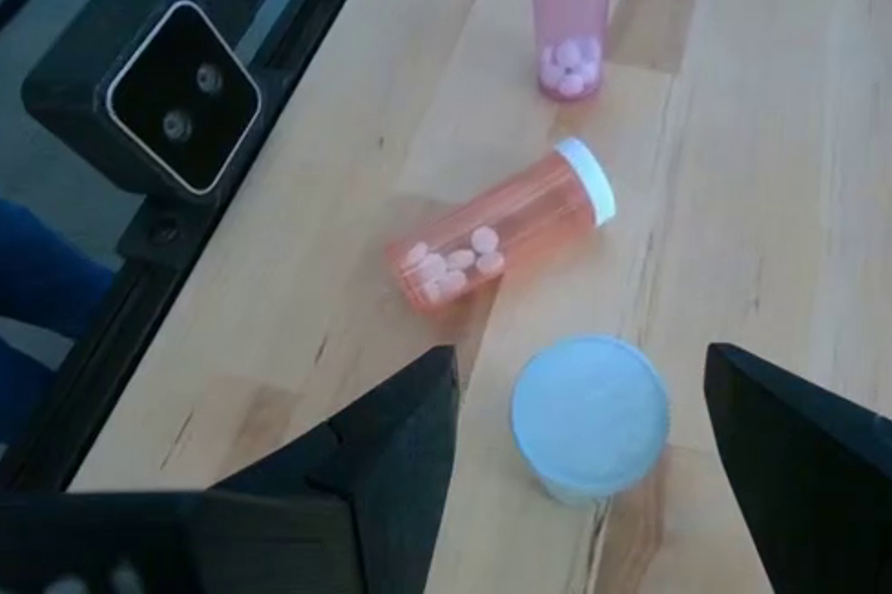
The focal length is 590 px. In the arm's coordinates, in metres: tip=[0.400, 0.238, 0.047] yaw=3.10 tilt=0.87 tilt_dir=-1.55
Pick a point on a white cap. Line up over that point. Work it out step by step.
White cap: pixel (591, 416)
Spot straight below the gripper: (591, 366)
Offset right in the image ~ -0.001 m
Offset up in the image ~ -0.011 m
Image right, in the arm's axes = (cos(yaw), sin(yaw)) = (cos(3.10), sin(3.10)) = (-0.999, 0.042)
Image up, in the arm's axes = (-sin(yaw), cos(yaw)) = (-0.042, -0.999)
Move = offset right * image right + offset up * image up = -0.001 * (-0.999, 0.042) + (-0.011) * (-0.042, -0.999) = (0.001, 0.011) m
Target = tip + move = (0.400, 0.238) + (0.001, 0.011) = (0.401, 0.249) m
Length of the move = sqrt(0.001**2 + 0.011**2) = 0.011 m
Lined up before moving (within 0.02 m)? 0.011 < 0.02, so yes
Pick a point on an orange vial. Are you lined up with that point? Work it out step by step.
Orange vial: pixel (497, 239)
Spot straight below the gripper: (591, 366)
Offset right in the image ~ -0.024 m
Offset up in the image ~ 0.052 m
Image right, in the arm's axes = (cos(yaw), sin(yaw)) = (cos(3.10), sin(3.10)) = (-0.999, 0.042)
Image up, in the arm's axes = (-sin(yaw), cos(yaw)) = (-0.042, -0.999)
Move = offset right * image right + offset up * image up = -0.024 * (-0.999, 0.042) + 0.052 * (-0.042, -0.999) = (0.022, -0.053) m
Target = tip + move = (0.400, 0.238) + (0.022, -0.053) = (0.422, 0.185) m
Length of the move = sqrt(0.022**2 + (-0.053)**2) = 0.057 m
Lined up (within 0.02 m)? 0.057 >= 0.02, so no
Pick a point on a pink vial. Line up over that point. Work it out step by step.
Pink vial: pixel (570, 13)
Spot straight below the gripper: (591, 366)
Offset right in the image ~ -0.002 m
Offset up in the image ~ 0.110 m
Image right, in the arm's axes = (cos(yaw), sin(yaw)) = (cos(3.10), sin(3.10)) = (-0.999, 0.042)
Image up, in the arm's axes = (-sin(yaw), cos(yaw)) = (-0.042, -0.999)
Move = offset right * image right + offset up * image up = -0.002 * (-0.999, 0.042) + 0.110 * (-0.042, -0.999) = (-0.003, -0.110) m
Target = tip + move = (0.400, 0.238) + (-0.003, -0.110) = (0.397, 0.128) m
Length of the move = sqrt((-0.003)**2 + (-0.110)**2) = 0.110 m
Lined up before moving (within 0.02 m)? 0.110 >= 0.02, so no
